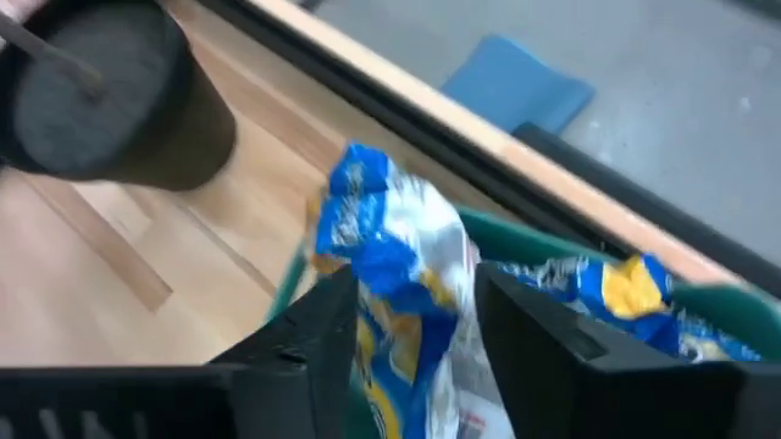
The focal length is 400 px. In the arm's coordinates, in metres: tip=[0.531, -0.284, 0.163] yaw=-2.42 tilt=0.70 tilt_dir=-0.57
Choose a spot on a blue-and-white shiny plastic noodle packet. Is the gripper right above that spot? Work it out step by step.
Blue-and-white shiny plastic noodle packet: at (397, 264)
Where the gripper would land: (436, 292)
Gap right in the image ≈ -0.012 m
Gap up in the image ≈ 0.009 m
Image right, in the arm's axes = (cos(yaw), sin(yaw)) = (cos(-2.42), sin(-2.42)) = (-0.751, -0.661)
Image up, in the arm's axes = (-sin(yaw), cos(yaw)) = (0.661, -0.751)
Move = gap right × image right + gap up × image up = -0.012 × (-0.751, -0.661) + 0.009 × (0.661, -0.751) = (0.015, 0.001) m
Target = tip + move = (0.531, -0.284) + (0.015, 0.001) = (0.546, -0.283) m
Length of the move = √(0.015² + 0.001²) = 0.015 m
Lined up (within 0.02 m)? 0.015 < 0.02, so yes
